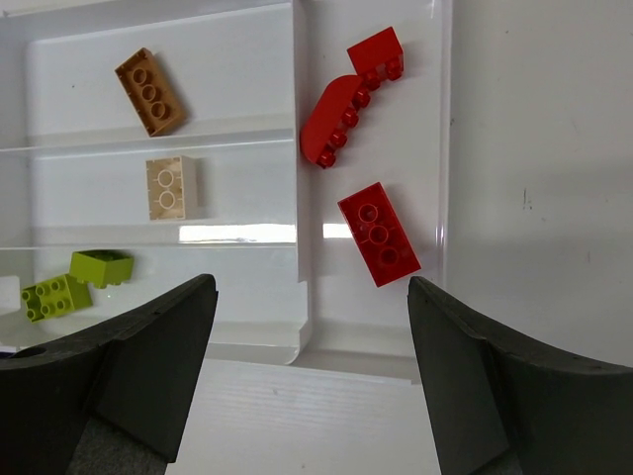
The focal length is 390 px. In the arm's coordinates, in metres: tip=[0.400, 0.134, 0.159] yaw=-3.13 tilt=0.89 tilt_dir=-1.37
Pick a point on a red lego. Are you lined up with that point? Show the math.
Red lego: at (379, 235)
Where the gripper would land if lowered vertically: (363, 261)
Error right in the image ≈ 0.013 m
Error up in the image ≈ 0.019 m
Image right, in the arm's axes = (cos(yaw), sin(yaw)) = (cos(-3.13), sin(-3.13)) = (-1.000, -0.012)
Image up, in the arm's axes = (-sin(yaw), cos(yaw)) = (0.012, -1.000)
Move = error right · image right + error up · image up = 0.013 · (-1.000, -0.012) + 0.019 · (0.012, -1.000) = (-0.013, -0.019) m
New position = tip + move = (0.400, 0.134) + (-0.013, -0.019) = (0.387, 0.115) m
Length of the move = √((-0.013)² + (-0.019)²) = 0.023 m
Lined up (within 0.02 m)? 0.023 ≥ 0.02, so no
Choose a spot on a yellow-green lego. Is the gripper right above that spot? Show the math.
Yellow-green lego: at (60, 296)
Where the gripper would land if lowered vertically: (363, 261)
Error right in the image ≈ -0.247 m
Error up in the image ≈ -0.032 m
Image right, in the arm's axes = (cos(yaw), sin(yaw)) = (cos(-3.13), sin(-3.13)) = (-1.000, -0.012)
Image up, in the arm's axes = (-sin(yaw), cos(yaw)) = (0.012, -1.000)
Move = error right · image right + error up · image up = -0.247 · (-1.000, -0.012) + (-0.032) · (0.012, -1.000) = (0.247, 0.035) m
New position = tip + move = (0.400, 0.134) + (0.247, 0.035) = (0.647, 0.169) m
Length of the move = √(0.247² + 0.035²) = 0.249 m
Lined up (within 0.02 m)? 0.249 ≥ 0.02, so no
